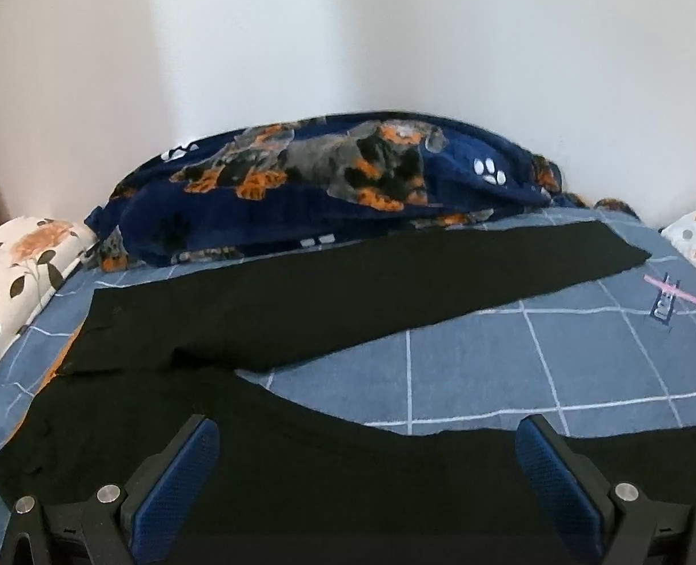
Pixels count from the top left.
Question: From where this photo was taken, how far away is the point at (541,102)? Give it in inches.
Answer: Around 22.8 in.

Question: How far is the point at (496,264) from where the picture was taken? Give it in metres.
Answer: Around 0.439 m.

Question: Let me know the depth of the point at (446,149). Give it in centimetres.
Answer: Approximately 55.3 cm.

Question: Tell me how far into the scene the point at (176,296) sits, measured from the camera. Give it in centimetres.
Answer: That's 47.4 cm.

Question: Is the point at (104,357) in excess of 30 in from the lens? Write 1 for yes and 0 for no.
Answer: 0

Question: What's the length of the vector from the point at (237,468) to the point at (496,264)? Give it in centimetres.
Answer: I'd say 38.7 cm.

